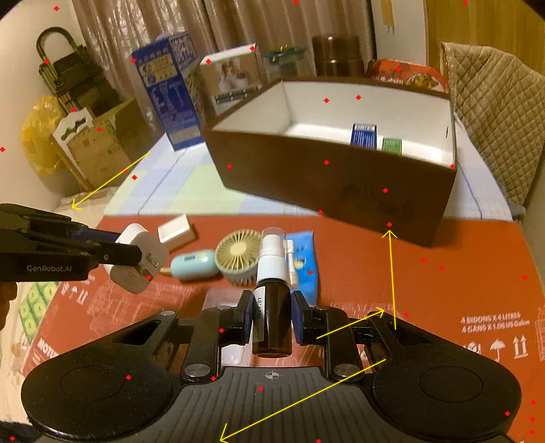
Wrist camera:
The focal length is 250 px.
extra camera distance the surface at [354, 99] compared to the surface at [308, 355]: 18.5 cm
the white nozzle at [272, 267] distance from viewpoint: 14.6 cm
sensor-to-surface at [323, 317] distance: 9.6 cm
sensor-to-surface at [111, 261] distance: 16.9 cm
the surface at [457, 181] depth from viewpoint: 32.8 cm
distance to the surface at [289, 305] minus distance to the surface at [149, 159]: -46.2 cm
